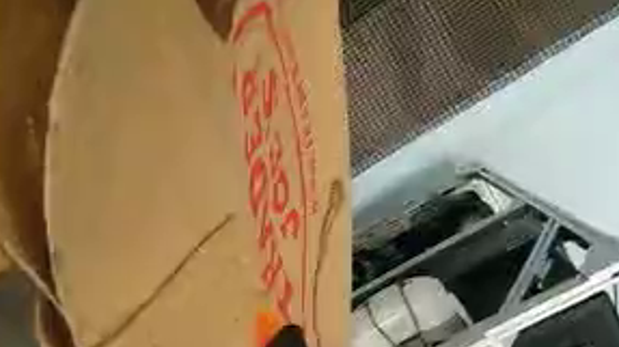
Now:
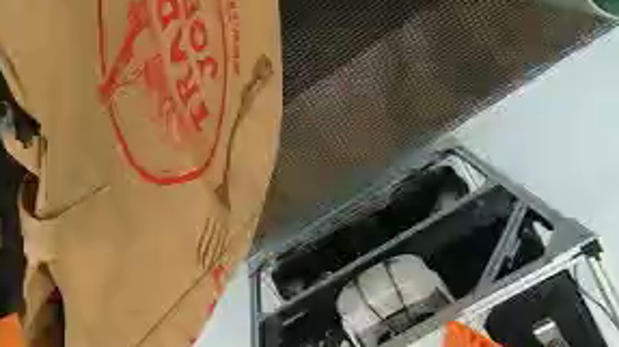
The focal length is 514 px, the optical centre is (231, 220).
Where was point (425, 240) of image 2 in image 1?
[445, 262]
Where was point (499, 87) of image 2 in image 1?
[522, 59]
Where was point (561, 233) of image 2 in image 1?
[599, 251]
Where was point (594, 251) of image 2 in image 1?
out of view
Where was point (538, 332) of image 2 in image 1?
out of view
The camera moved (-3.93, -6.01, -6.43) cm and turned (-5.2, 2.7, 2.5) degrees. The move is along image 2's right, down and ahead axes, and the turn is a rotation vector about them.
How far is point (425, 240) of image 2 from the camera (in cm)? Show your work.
Same point in image 1: (445, 262)
Lens distortion: small
Without the rotation = (445, 262) rotated by (5.2, -2.7, -2.5) degrees = (417, 206)
Shift in y = 206 − 240 = -34 px
Pixels from centre = 206 − 220 = -14 px
Depth = (focal length × move down − pixels from centre × move ahead) ÷ shift = (514 × (-6.01) − (-14) × (-6.43)) ÷ (-34) = (-3089.14 − 90.02) ÷ (-34) = -3179.16 ÷ (-34) = 93.5 cm
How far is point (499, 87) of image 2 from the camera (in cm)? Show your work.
Same point in image 1: (522, 59)
Lens distortion: small
Without the rotation = (522, 59) rotated by (5.2, -2.7, -2.5) degrees = (492, -1)
Shift in y = -1 − 87 = -88 px
Pixels from centre = -1 − 220 = -221 px
Depth = (focal length × move down − pixels from centre × move ahead) ÷ shift = (514 × (-6.01) − (-221) × (-6.43)) ÷ (-88) = (-3089.14 − 1421.03) ÷ (-88) = -4510.17 ÷ (-88) = 51.3 cm
